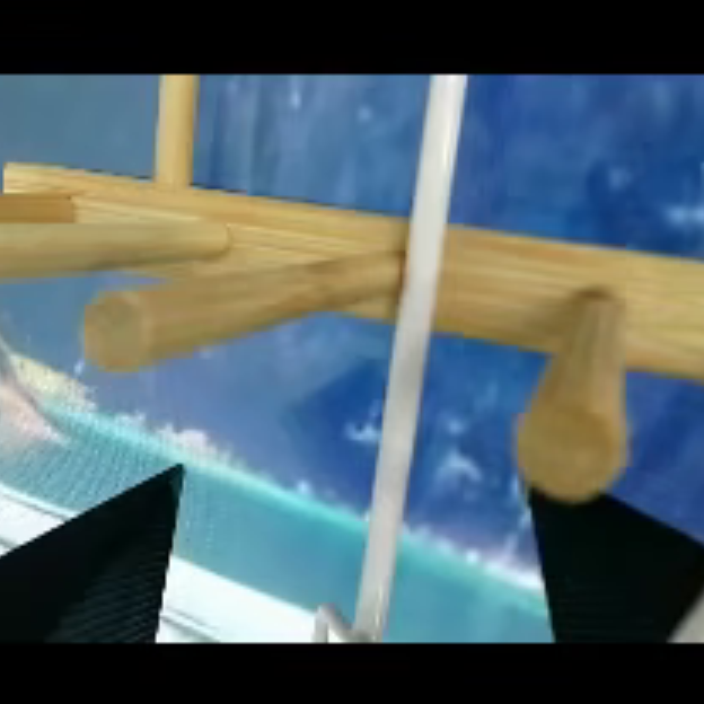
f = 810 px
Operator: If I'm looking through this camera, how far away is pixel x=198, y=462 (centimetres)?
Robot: Roughly 19.0 cm.
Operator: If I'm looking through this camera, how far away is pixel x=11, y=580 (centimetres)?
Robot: Roughly 8.2 cm.
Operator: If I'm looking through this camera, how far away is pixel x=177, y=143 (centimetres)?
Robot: Roughly 16.7 cm.
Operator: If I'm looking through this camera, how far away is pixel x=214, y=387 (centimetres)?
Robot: Roughly 18.5 cm.
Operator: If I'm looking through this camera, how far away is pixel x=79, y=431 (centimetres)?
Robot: Roughly 20.0 cm.
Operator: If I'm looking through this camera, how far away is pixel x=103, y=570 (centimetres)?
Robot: Roughly 8.9 cm.
